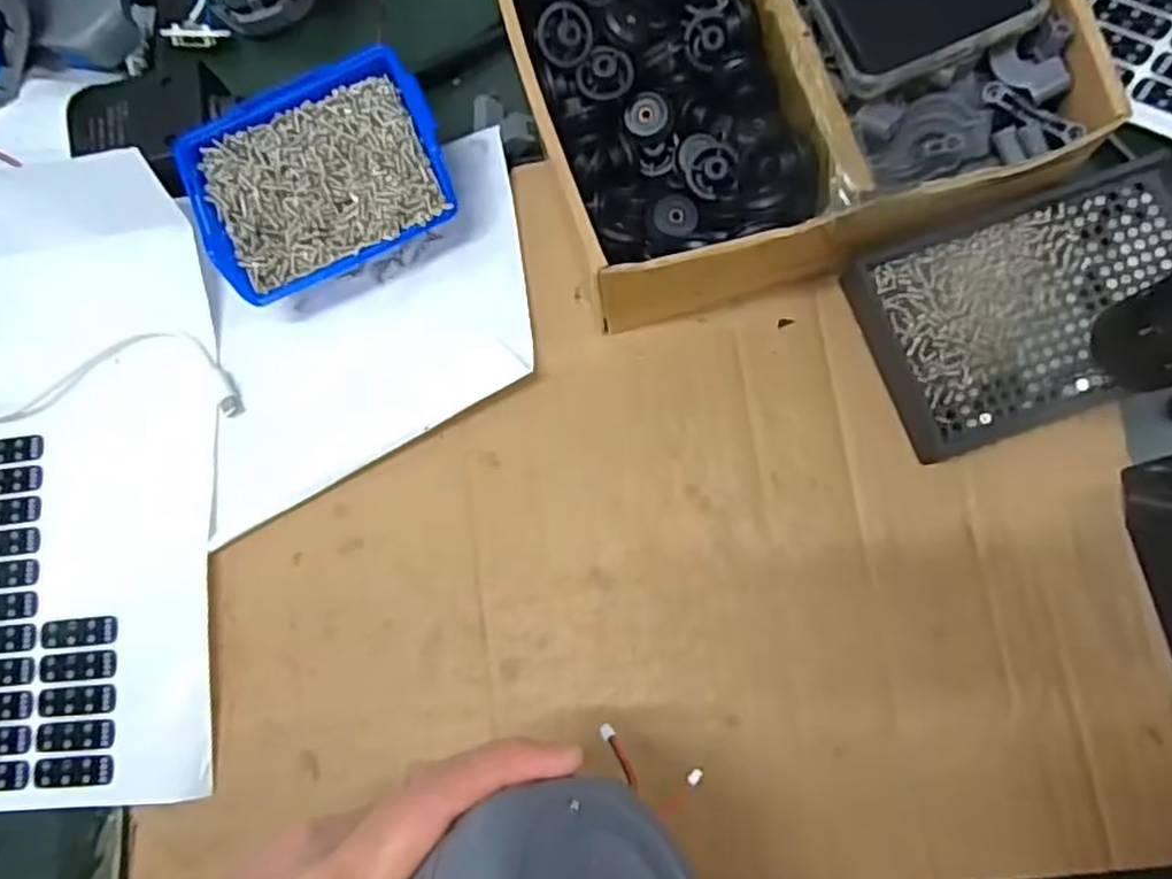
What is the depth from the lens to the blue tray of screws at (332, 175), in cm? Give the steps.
Opposite edges: (196, 228), (435, 122)
Physical size parallel to the image plane ≈ 11.9 cm
Size in pixels = √((435 - 196)² + (228 - 122)²) = 261 px
Focal length ≈ 770 px
Depth = focal length × physical size / size in pixels = 770 × 11.9 / 261 = 35.1 cm
